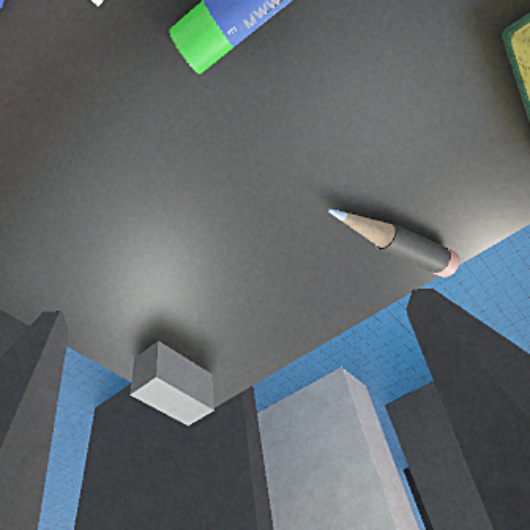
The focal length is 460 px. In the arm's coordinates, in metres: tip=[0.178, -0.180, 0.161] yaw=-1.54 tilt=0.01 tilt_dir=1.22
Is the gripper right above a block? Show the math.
Block: at (172, 384)
Going straight down, the gripper lands at: (211, 109)
Offset right in the image ≈ -0.032 m
Offset up in the image ≈ -0.170 m
Image right, in the arm's axes = (cos(yaw), sin(yaw)) = (cos(-1.54), sin(-1.54)) = (0.031, -1.000)
Image up, in the arm's axes = (-sin(yaw), cos(yaw)) = (1.000, 0.031)
Move = offset right * image right + offset up * image up = -0.032 * (0.031, -1.000) + (-0.170) * (1.000, 0.031) = (-0.171, 0.027) m
Goal = tip + move = (0.178, -0.180) + (-0.171, 0.027) = (0.007, -0.153) m
Length of the move = sqrt((-0.171)^2 + 0.027^2) = 0.173 m
Lined up (within 0.02 m)? 0.173 >= 0.02, so no
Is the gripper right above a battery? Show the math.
Battery: at (234, 14)
Going straight down, the gripper lands at: (211, 109)
Offset right in the image ≈ 0.009 m
Offset up in the image ≈ 0.044 m
Image right, in the arm's axes = (cos(yaw), sin(yaw)) = (cos(-1.54), sin(-1.54)) = (0.031, -1.000)
Image up, in the arm's axes = (-sin(yaw), cos(yaw)) = (1.000, 0.031)
Move = offset right * image right + offset up * image up = 0.009 * (0.031, -1.000) + 0.044 * (1.000, 0.031) = (0.044, -0.008) m
Goal = tip + move = (0.178, -0.180) + (0.044, -0.008) = (0.222, -0.188) m
Length of the move = sqrt(0.044^2 + (-0.008)^2) = 0.045 m
Lined up (within 0.02 m)? 0.045 >= 0.02, so no
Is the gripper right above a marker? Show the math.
Marker: at (403, 243)
Going straight down, the gripper lands at: (211, 109)
Offset right in the image ≈ 0.102 m
Offset up in the image ≈ -0.074 m
Image right, in the arm's axes = (cos(yaw), sin(yaw)) = (cos(-1.54), sin(-1.54)) = (0.031, -1.000)
Image up, in the arm's axes = (-sin(yaw), cos(yaw)) = (1.000, 0.031)
Move = offset right * image right + offset up * image up = 0.102 * (0.031, -1.000) + (-0.074) * (1.000, 0.031) = (-0.071, -0.104) m
Goal = tip + move = (0.178, -0.180) + (-0.071, -0.104) = (0.107, -0.284) m
Length of the move = sqrt((-0.071)^2 + (-0.104)^2) = 0.126 m
Lined up (within 0.02 m)? 0.126 >= 0.02, so no
